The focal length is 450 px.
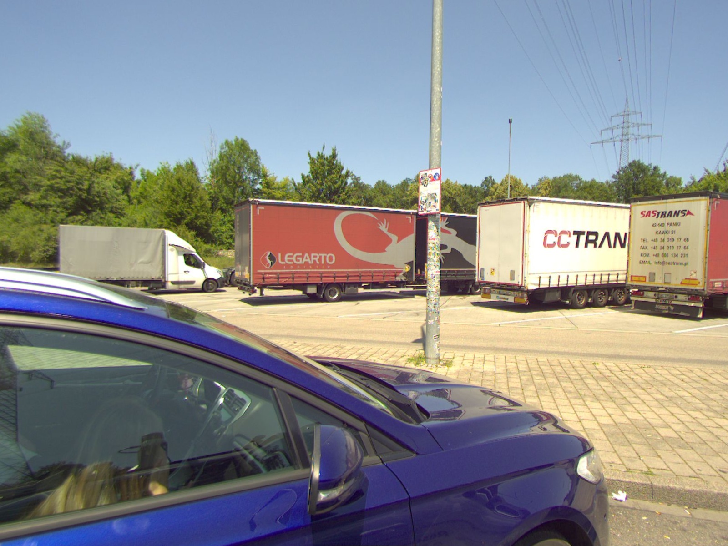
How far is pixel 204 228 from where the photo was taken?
38237 millimetres

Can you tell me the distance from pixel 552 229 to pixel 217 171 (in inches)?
1288

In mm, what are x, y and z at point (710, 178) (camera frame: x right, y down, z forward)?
(28697, -7526, 36548)

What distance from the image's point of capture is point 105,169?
43.9m

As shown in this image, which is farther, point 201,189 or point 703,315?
point 201,189

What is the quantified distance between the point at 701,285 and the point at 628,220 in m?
3.16

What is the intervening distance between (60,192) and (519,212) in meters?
36.6

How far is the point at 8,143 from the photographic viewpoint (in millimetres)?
44349

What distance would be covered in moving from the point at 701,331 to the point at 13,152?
165 ft

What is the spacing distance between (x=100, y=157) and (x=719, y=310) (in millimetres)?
49552

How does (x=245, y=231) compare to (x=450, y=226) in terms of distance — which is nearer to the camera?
(x=245, y=231)

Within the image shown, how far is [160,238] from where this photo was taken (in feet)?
73.3

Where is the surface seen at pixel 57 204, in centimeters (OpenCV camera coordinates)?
(-2478, -530, 3686)

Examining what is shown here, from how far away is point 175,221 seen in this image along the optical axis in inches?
1485

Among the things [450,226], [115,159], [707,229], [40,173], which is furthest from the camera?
[115,159]

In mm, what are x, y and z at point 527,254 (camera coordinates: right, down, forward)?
(5817, -652, 15829)

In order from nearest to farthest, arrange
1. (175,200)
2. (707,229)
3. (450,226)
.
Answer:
(707,229)
(450,226)
(175,200)

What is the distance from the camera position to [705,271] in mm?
14123

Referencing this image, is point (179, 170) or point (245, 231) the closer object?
point (245, 231)

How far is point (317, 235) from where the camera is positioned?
1878 cm

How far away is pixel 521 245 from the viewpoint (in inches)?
620

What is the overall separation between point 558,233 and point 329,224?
29.7 ft

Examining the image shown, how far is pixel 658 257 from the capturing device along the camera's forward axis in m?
15.2
